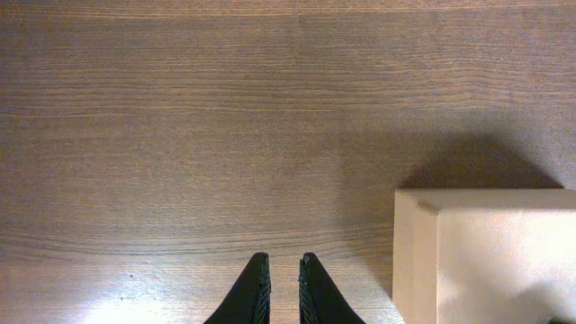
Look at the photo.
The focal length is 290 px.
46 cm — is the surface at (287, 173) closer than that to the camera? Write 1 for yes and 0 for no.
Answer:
1
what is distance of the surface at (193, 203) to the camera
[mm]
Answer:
334 mm
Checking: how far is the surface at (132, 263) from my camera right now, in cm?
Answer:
34.1 cm
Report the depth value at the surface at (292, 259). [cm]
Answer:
33.8 cm
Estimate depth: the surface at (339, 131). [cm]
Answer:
32.6 cm
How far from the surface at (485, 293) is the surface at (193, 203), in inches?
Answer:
11.5 in
